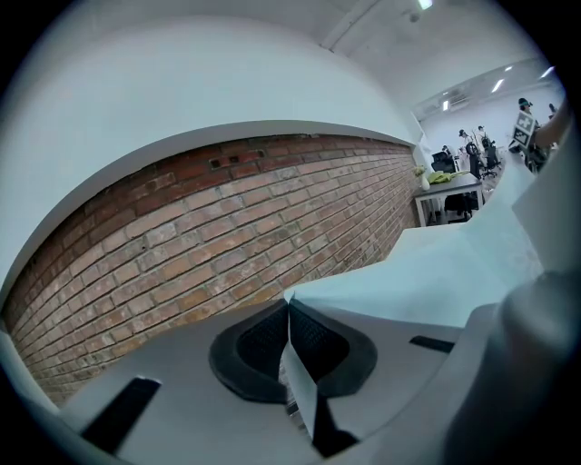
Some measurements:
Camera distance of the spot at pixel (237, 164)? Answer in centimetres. About 47.7 cm.
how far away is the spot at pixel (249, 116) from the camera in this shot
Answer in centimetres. About 36.5 cm.
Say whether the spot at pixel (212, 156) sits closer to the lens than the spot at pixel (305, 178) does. Yes.
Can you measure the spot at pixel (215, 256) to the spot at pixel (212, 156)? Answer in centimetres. About 36.9 cm.
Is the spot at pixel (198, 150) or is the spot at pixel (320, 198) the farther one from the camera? The spot at pixel (320, 198).
